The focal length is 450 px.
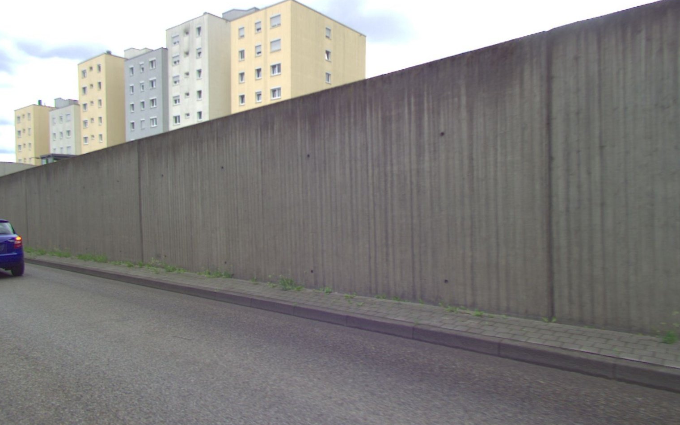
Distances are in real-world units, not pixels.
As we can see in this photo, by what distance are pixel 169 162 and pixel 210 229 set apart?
7.33ft

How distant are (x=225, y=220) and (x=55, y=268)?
719 cm

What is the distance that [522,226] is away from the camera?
5.36m

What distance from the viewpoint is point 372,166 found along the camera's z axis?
22.2ft

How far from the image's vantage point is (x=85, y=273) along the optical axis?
1152cm

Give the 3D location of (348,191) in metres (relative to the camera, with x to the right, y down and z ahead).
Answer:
(0.14, -0.32, 7.10)

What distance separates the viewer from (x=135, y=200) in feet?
39.0

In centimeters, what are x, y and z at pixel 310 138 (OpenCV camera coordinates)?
(-50, -122, 757)

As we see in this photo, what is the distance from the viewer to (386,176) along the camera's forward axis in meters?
6.61

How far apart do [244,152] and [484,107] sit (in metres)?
4.85

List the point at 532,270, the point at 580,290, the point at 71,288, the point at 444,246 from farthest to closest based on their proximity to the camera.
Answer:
the point at 71,288 > the point at 444,246 > the point at 532,270 > the point at 580,290

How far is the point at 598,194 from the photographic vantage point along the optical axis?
190 inches

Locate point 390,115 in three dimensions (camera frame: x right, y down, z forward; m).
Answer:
(0.73, -1.39, 6.55)

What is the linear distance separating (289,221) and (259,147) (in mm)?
1573

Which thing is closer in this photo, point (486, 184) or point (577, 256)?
point (577, 256)

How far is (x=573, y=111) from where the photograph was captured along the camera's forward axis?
4.94 metres

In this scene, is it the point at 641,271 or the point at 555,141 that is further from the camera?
the point at 555,141

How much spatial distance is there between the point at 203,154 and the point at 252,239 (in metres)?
2.37

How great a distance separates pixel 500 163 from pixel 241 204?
17.0ft

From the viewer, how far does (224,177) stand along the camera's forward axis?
9253 mm

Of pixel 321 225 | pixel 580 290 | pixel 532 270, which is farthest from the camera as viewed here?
pixel 321 225

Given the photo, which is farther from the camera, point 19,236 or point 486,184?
point 19,236

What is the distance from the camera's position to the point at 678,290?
4.41 m
